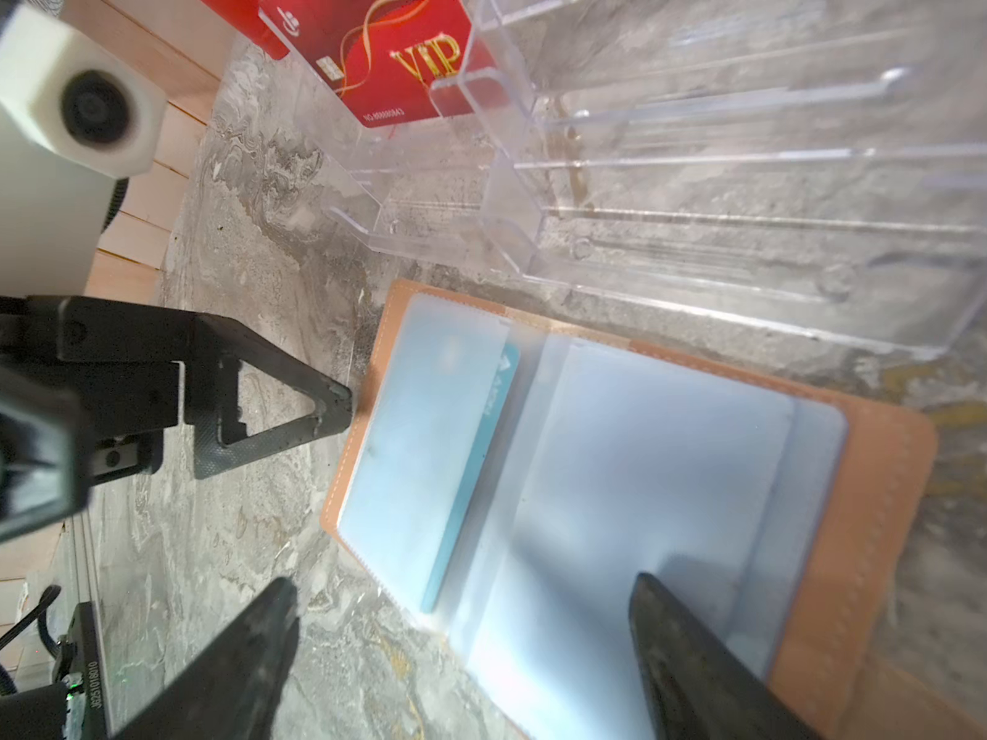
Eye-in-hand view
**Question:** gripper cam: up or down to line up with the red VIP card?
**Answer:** up

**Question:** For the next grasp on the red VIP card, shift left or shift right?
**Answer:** left

